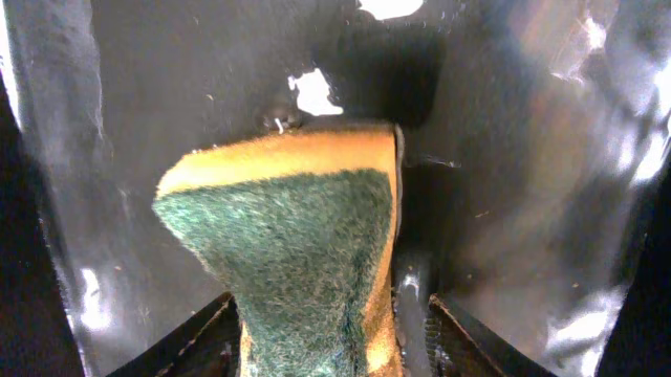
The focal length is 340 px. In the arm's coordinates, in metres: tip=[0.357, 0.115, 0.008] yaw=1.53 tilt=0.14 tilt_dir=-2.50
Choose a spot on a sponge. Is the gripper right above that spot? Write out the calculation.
Sponge: pixel (304, 261)
Going straight down, the gripper lands at: (331, 311)
Error right in the image ≈ -0.005 m
Error up in the image ≈ 0.023 m
Image right, in the arm's axes = (cos(yaw), sin(yaw)) = (cos(1.53), sin(1.53)) = (0.041, 0.999)
Image up, in the arm's axes = (-sin(yaw), cos(yaw)) = (-0.999, 0.041)
Move = error right × image right + error up × image up = -0.005 × (0.041, 0.999) + 0.023 × (-0.999, 0.041) = (-0.023, -0.004) m
New position = tip + move = (0.357, 0.115) + (-0.023, -0.004) = (0.334, 0.111) m
Length of the move = √((-0.023)² + (-0.004)²) = 0.023 m
Lined up (within 0.02 m)? 0.023 ≥ 0.02, so no
